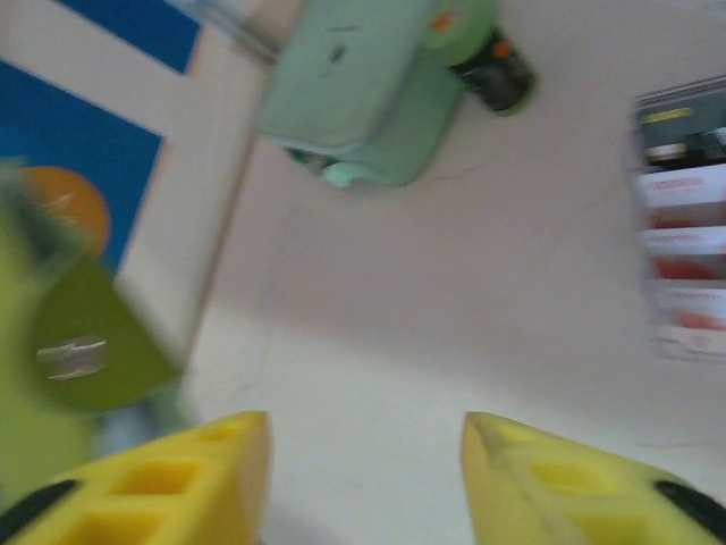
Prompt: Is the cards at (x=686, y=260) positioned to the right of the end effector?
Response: yes

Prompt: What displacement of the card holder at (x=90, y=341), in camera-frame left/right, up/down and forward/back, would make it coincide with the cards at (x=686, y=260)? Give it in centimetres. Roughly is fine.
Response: right by 24 centimetres, up by 2 centimetres, forward by 12 centimetres

